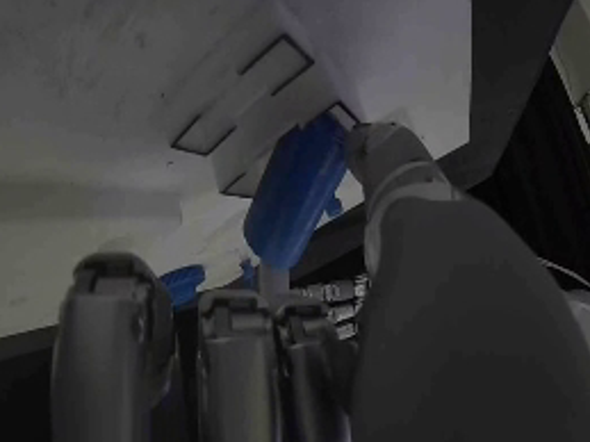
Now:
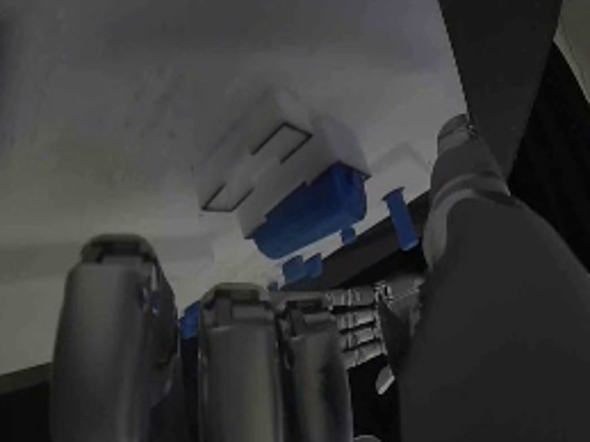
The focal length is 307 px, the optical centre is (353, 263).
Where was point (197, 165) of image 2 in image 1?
[169, 90]
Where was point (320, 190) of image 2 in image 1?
[315, 134]
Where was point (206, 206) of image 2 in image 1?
[176, 142]
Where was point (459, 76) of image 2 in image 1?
[470, 35]
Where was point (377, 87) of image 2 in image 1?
[386, 26]
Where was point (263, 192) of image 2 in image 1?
[246, 132]
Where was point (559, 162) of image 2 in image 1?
[540, 161]
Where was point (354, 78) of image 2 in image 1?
[364, 7]
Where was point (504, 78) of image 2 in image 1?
[512, 50]
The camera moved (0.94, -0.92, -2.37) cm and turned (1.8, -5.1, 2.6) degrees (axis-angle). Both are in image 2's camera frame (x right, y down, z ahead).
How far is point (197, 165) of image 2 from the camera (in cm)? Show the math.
Same point in image 1: (169, 90)
Lens distortion: too large to triangulate
Depth ~ 12.3 cm
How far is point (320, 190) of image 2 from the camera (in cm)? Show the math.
Same point in image 1: (315, 134)
Lens distortion: too large to triangulate
Depth ~ 14.4 cm
